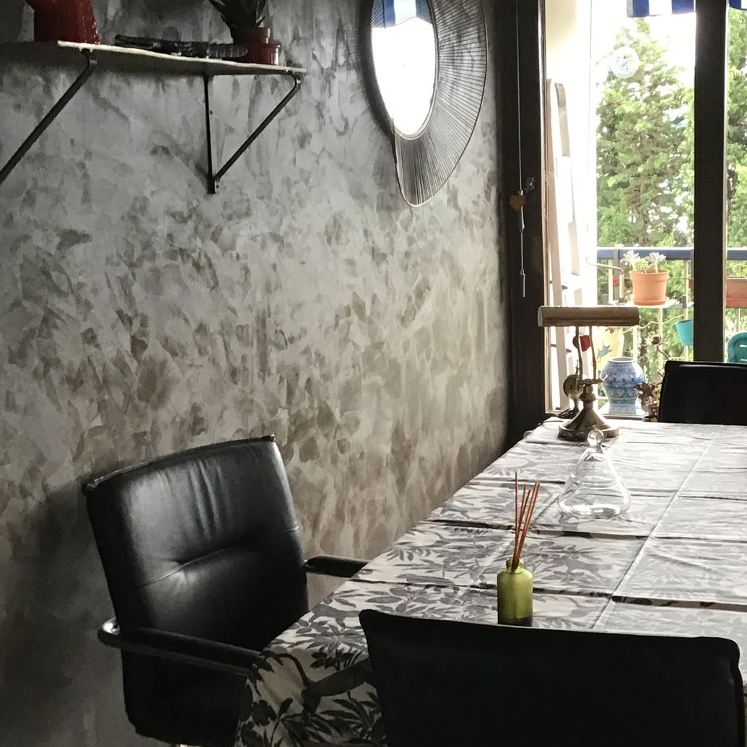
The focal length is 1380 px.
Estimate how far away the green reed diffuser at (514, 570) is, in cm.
200.1
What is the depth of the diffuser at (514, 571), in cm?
200.1
